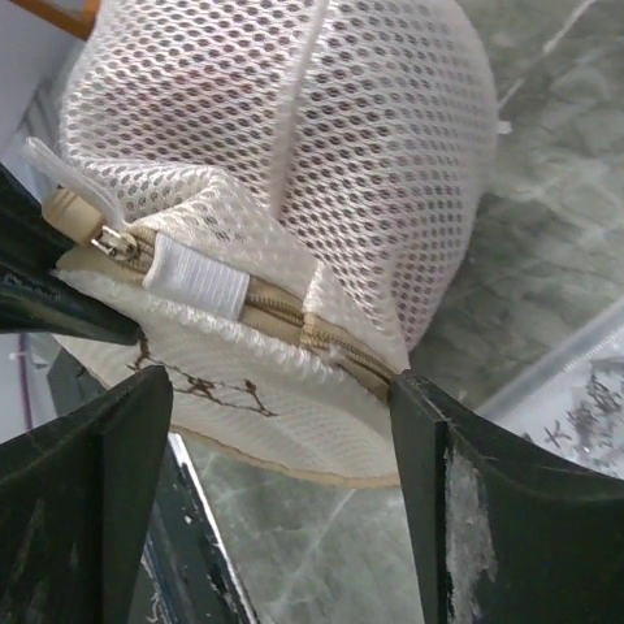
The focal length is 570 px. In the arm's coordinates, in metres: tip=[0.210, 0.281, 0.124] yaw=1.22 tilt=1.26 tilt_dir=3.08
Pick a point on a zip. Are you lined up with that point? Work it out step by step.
Zip: at (351, 349)
Going straight down, the gripper lands at: (279, 380)
Error right in the image: about 0.014 m
Error up in the image: about 0.008 m
Image right, in the arm's axes = (cos(yaw), sin(yaw)) = (cos(1.22), sin(1.22)) = (0.344, 0.939)
Image up, in the arm's axes = (-sin(yaw), cos(yaw)) = (-0.939, 0.344)
Move = error right * image right + error up * image up = 0.014 * (0.344, 0.939) + 0.008 * (-0.939, 0.344) = (-0.003, 0.016) m
New position = tip + move = (0.210, 0.281) + (-0.003, 0.016) = (0.207, 0.297) m
Length of the move = sqrt((-0.003)^2 + 0.016^2) = 0.016 m
Lined up (within 0.02 m)? 0.016 < 0.02, so yes
